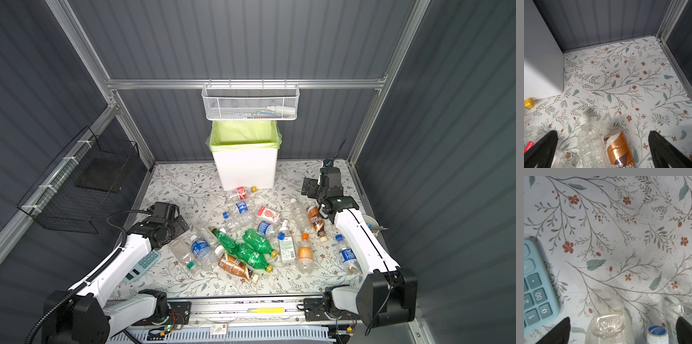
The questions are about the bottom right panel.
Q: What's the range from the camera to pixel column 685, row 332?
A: The scene depth at pixel column 685, row 332 is 2.8 inches.
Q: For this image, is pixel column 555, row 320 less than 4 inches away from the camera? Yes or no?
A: No.
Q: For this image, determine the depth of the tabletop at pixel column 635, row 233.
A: Relative to the camera, the tabletop at pixel column 635, row 233 sits at a depth of 7.4 inches.
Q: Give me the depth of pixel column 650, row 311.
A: In camera coordinates, pixel column 650, row 311 has a depth of 7.0 inches.
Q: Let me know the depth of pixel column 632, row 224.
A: In camera coordinates, pixel column 632, row 224 has a depth of 7.4 inches.
